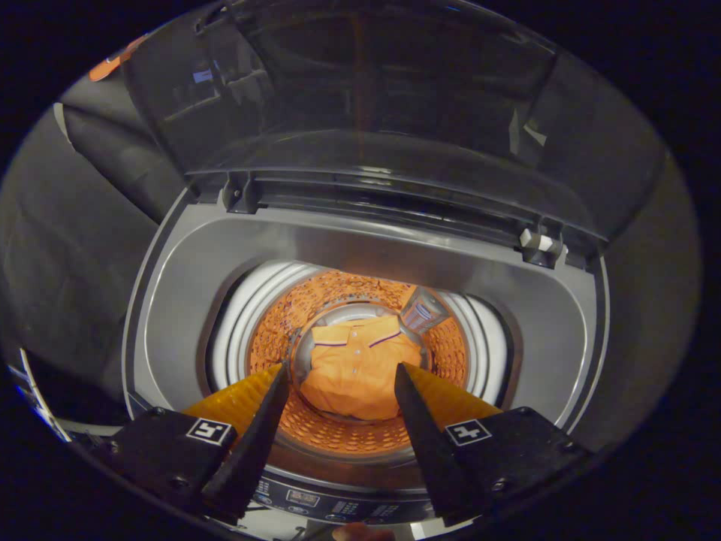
Range to the spot at pixel x=427, y=437?

0.072 meters

Range to the spot at pixel x=238, y=311?

0.202 meters

Range to the spot at pixel x=183, y=245?

0.159 meters

Range to the spot at pixel x=328, y=292?

0.212 meters

Range to the spot at pixel x=235, y=154?

0.139 meters

Range to the spot at pixel x=155, y=369?

0.126 meters

